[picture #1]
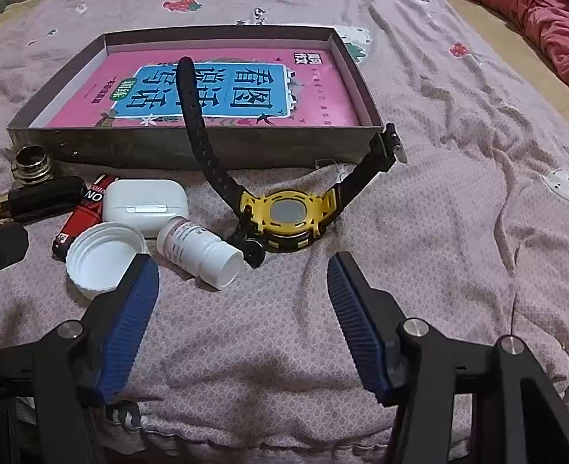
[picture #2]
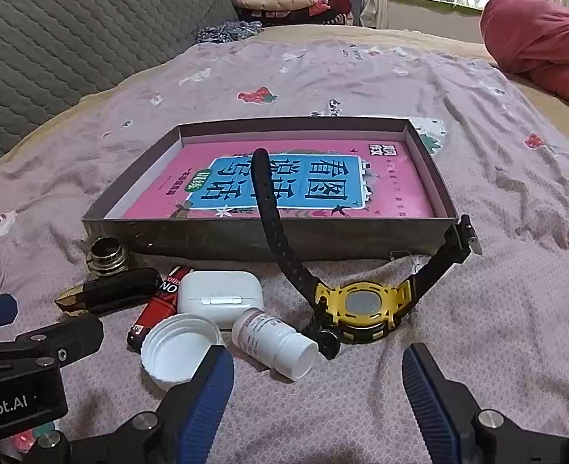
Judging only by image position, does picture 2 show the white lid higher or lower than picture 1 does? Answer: Lower
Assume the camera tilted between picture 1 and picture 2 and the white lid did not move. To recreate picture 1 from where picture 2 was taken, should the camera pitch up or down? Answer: Down
